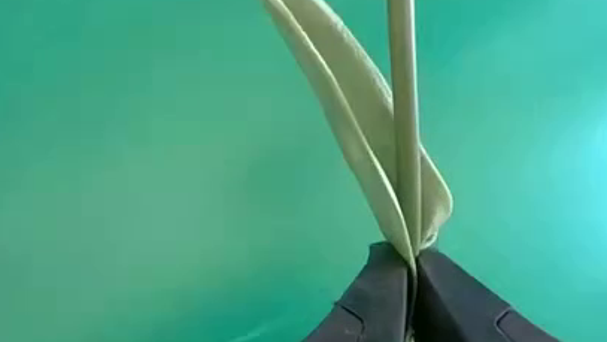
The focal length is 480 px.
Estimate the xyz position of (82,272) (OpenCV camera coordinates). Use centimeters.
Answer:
(-7.5, 3.5, 17.0)

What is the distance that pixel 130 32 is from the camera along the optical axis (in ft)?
0.632

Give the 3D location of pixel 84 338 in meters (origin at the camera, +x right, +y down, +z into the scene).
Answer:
(-0.072, 0.056, 0.166)

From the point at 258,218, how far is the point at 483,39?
0.439 feet

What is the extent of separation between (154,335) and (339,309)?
4.67 inches

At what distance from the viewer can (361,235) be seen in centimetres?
19.0

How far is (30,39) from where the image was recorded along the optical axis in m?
0.185

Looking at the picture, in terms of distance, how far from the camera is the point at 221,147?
0.188 metres

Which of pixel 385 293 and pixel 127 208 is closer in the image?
pixel 385 293

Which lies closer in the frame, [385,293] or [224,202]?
[385,293]

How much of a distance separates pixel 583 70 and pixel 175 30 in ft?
0.627

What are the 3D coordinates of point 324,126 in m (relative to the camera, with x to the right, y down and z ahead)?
(0.009, -0.018, 0.196)

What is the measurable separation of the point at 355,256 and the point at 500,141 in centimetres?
8.5

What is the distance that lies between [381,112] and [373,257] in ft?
0.108

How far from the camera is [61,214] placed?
0.174 meters

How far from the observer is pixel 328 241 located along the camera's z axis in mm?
187

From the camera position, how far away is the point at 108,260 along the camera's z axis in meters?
0.173

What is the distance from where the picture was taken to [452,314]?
0.069 m

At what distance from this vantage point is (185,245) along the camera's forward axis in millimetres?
178

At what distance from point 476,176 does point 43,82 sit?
0.567 ft
